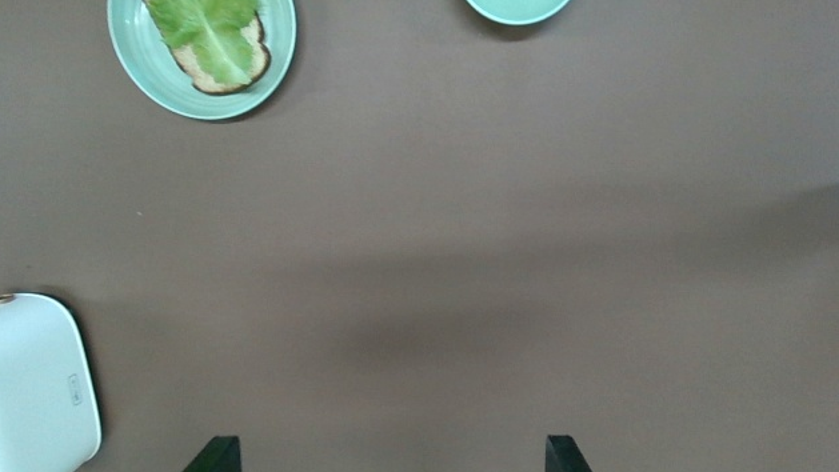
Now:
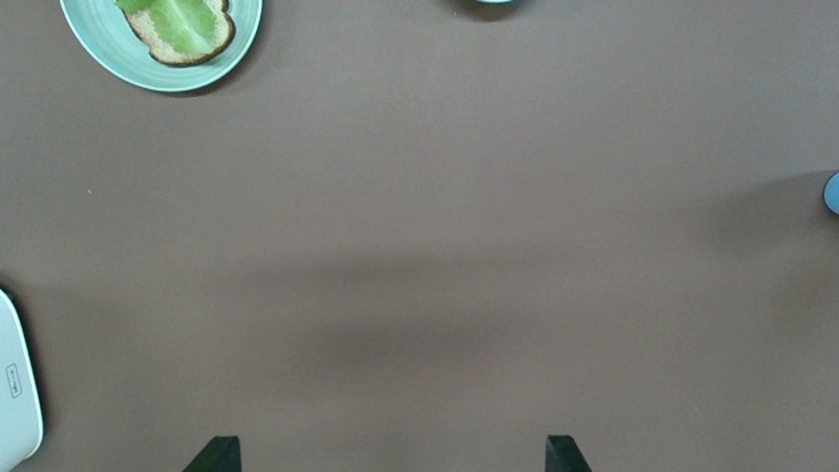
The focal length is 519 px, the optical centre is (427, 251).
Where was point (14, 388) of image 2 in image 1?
[75, 397]
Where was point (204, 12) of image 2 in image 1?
[242, 44]
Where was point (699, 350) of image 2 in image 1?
[731, 359]
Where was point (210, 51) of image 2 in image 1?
[247, 81]
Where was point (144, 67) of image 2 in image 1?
[188, 97]
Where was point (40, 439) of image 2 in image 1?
[99, 443]
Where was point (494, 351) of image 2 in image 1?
[523, 361]
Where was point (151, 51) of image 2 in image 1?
[194, 82]
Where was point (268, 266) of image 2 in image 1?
[305, 280]
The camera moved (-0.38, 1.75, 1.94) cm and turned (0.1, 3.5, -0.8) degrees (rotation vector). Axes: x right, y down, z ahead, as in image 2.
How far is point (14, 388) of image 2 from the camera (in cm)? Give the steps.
Same point in image 1: (75, 397)
Lens distortion: small
Without the rotation = (75, 397) rotated by (-0.1, -3.5, 0.8) degrees = (24, 399)
Parallax in y = 399 - 388 = 11 px
Pixels from centre = 399 - 251 = 148 px
Depth = (focal length * move down - pixels from centre * move ahead) / parallax = (519 * 1.75 - 148 * 1.94) / 11 = (908.25 - 287.12) / 11 = 621.13 / 11 = 56.5 cm
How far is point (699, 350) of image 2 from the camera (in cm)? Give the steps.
Same point in image 1: (731, 359)
Lens distortion: small
Without the rotation = (731, 359) rotated by (-0.1, -3.5, 0.8) degrees = (688, 360)
Parallax in x = 688 - 699 = -11 px
Pixels from centre = 688 - 427 = 261 px
Depth = (focal length * move right - pixels from centre * move ahead) / parallax = (519 * (-0.38) - 261 * 1.94) / (-11) = (-197.22 - 506.34) / (-11) = -703.56 / (-11) = 64.0 cm
